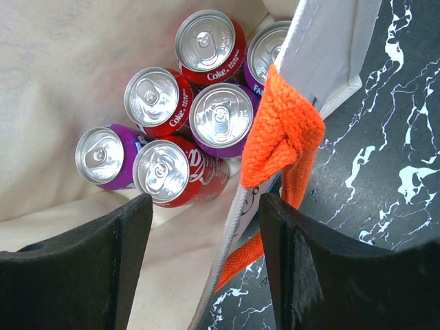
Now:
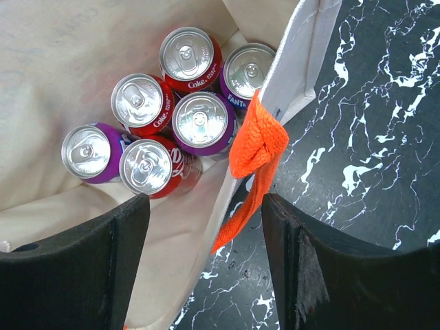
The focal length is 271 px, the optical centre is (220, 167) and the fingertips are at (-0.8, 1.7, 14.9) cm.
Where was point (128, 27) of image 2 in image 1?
[137, 13]
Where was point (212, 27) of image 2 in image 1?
[236, 12]
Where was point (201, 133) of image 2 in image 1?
[222, 131]
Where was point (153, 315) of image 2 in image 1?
out of view
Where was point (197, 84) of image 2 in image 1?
[218, 75]
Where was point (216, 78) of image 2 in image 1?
[239, 67]
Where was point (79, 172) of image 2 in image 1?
[93, 177]
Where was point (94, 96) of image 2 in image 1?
[109, 96]
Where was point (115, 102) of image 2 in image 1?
[129, 101]
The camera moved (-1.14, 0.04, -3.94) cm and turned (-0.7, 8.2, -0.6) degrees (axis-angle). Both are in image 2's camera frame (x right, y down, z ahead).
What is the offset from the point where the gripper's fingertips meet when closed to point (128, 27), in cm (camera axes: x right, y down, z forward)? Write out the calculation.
Match in image 1: (137, 13)
Lens distortion: small
Without the rotation = (137, 13) rotated by (0.7, -8.2, 0.6) degrees = (93, -1)
Parallax in x = 93 - 128 = -35 px
Pixels from centre = 93 - 220 = -127 px
Depth = (focal length * move right - pixels from centre * move ahead) / parallax = (271 * (-1.14) - (-127) * (-3.94)) / (-35) = (-308.94 - 500.38) / (-35) = -809.32 / (-35) = 23.1 cm
Right of the camera ≈ -8.0 cm
Down from the camera ≈ -12.1 cm
From the fingertips = (right, down, depth) - fingertips = (-8.0, -12.1, 23.1) - (-0.8, 1.7, 14.9) = (-7.2, -13.8, 8.2) cm
Between the fingers? no
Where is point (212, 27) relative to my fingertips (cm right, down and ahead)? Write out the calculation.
Match in image 1: (236, 12)
Lens distortion: small
Without the rotation = (236, 12) rotated by (0.7, -8.2, 0.6) degrees = (199, 7)
Parallax in y = 7 - 27 = -20 px
Pixels from centre = 7 - 167 = -160 px
Depth = (focal length * move down - pixels from centre * move ahead) / parallax = (271 * 0.04 - (-160) * (-3.94)) / (-20) = (10.84 - 630.4) / (-20) = -619.56 / (-20) = 31.0 cm
Right of the camera ≈ -1.0 cm
Down from the camera ≈ -16.2 cm
From the fingertips = (right, down, depth) - fingertips = (-1.0, -16.2, 31.0) - (-0.8, 1.7, 14.9) = (-0.2, -17.9, 16.1) cm
Between the fingers? no
